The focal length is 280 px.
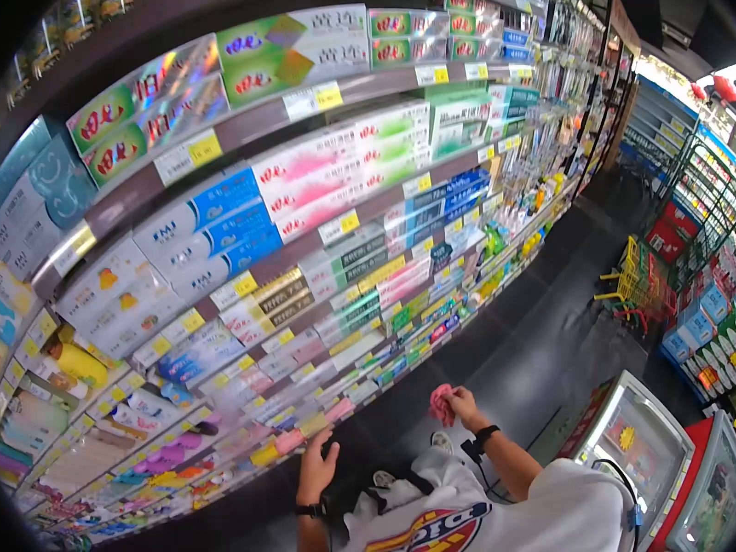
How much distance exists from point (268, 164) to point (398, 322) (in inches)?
34.56

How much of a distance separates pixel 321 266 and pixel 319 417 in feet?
3.225

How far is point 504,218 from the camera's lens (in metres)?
1.428

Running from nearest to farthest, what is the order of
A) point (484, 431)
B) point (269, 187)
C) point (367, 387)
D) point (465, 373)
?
point (269, 187) < point (484, 431) < point (367, 387) < point (465, 373)

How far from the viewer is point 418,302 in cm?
115.6

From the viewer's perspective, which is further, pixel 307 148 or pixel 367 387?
pixel 367 387

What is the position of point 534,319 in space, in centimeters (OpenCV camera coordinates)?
(134.5, 34.5, 199.1)

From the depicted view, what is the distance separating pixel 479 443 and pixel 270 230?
0.656 metres

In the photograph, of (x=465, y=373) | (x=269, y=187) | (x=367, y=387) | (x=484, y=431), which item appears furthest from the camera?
(x=465, y=373)

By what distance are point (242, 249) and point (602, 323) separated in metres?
2.520

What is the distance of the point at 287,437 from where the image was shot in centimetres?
122.2

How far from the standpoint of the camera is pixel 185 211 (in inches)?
12.77

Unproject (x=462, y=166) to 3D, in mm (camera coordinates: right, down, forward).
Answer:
(243, -290, 672)

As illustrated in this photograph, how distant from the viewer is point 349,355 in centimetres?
102.9

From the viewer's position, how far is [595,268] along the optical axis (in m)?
1.975

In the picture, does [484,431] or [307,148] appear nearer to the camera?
[307,148]

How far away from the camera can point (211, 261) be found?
0.400 meters

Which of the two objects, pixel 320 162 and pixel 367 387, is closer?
pixel 320 162

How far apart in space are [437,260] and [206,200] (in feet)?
2.687

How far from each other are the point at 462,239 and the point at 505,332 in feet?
4.119

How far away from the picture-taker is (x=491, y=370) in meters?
1.797

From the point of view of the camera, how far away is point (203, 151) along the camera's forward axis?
275 mm

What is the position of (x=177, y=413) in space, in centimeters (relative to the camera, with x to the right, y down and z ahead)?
(-53.9, 37.5, 58.5)
